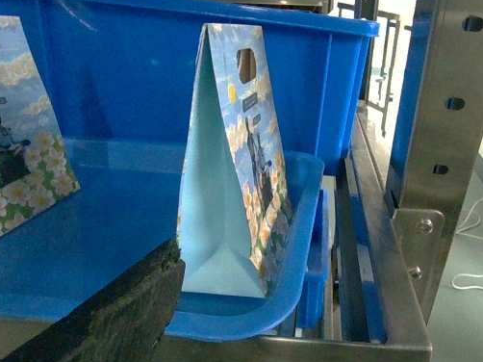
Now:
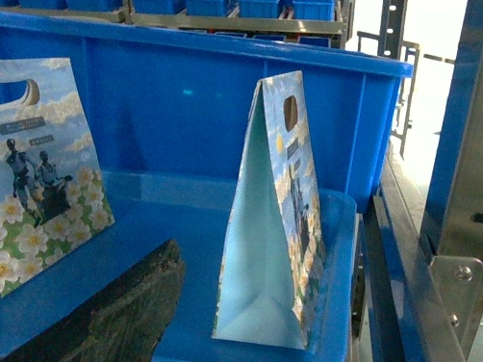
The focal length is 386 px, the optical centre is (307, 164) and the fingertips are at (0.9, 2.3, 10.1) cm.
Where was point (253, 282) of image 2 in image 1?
[212, 235]
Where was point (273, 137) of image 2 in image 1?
[223, 85]
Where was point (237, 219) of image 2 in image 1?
[191, 171]
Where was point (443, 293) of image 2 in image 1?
[404, 245]
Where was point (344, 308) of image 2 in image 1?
[302, 255]
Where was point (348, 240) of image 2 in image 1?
[313, 196]
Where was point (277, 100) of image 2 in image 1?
[228, 49]
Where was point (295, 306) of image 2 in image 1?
[253, 256]
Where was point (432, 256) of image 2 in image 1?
[394, 209]
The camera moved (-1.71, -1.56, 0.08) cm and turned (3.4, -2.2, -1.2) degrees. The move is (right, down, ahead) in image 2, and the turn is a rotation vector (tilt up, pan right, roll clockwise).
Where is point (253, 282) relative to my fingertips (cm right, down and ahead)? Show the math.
Match in image 1: (212, 235)
Lens distortion: small
With the camera's turn undone = (212, 235) rotated by (-3.4, 2.2, 1.2) degrees = (225, 256)
Parallax in x = 225 - 253 = -28 px
Pixels from centre = 225 - 307 = -82 px
Depth = (focal length · move right - pixels from centre · move ahead) / parallax = (386 · (-1.71) - (-82) · 0.08) / (-28) = (-660.06 - (-6.56)) / (-28) = -653.5 / (-28) = 23.3 cm
Right of the camera = (x - centre x) · depth / focal length = (253 - 307) · 23.3 / 386 = -3.3 cm
Down from the camera = (y - centre y) · depth / focal length = (282 - 164) · 23.3 / 386 = 7.1 cm
Offset = (right, down, depth) - fingertips = (-3.3, 7.1, 23.3) - (0.9, 2.3, 10.1) = (-4.2, 4.8, 13.2) cm
Is that point where the fingertips would close? no
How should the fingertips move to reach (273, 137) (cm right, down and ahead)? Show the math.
Match in image 1: (223, 85)
Lens distortion: small
With the camera's turn undone = (223, 85) rotated by (-3.4, 2.2, 1.2) degrees = (241, 108)
Parallax in x = 241 - 273 = -32 px
Pixels from centre = 241 - 307 = -66 px
Depth = (focal length · move right - pixels from centre · move ahead) / parallax = (386 · (-1.71) - (-66) · 0.08) / (-32) = (-660.06 - (-5.28)) / (-32) = -654.78 / (-32) = 20.5 cm
Right of the camera = (x - centre x) · depth / focal length = (273 - 307) · 20.5 / 386 = -1.8 cm
Down from the camera = (y - centre y) · depth / focal length = (137 - 164) · 20.5 / 386 = -1.4 cm
Offset = (right, down, depth) - fingertips = (-1.8, -1.4, 20.5) - (0.9, 2.3, 10.1) = (-2.7, -3.7, 10.4) cm
Is that point where the fingertips would close? no
